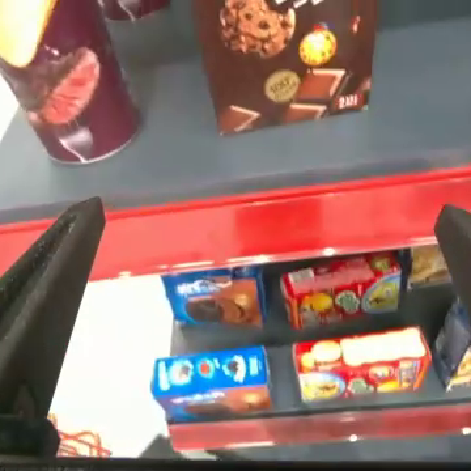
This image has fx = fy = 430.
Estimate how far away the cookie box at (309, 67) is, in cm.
22.5
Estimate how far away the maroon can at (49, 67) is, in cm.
22.1
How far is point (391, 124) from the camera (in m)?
0.233
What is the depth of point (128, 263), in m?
0.246
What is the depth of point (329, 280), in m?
0.547
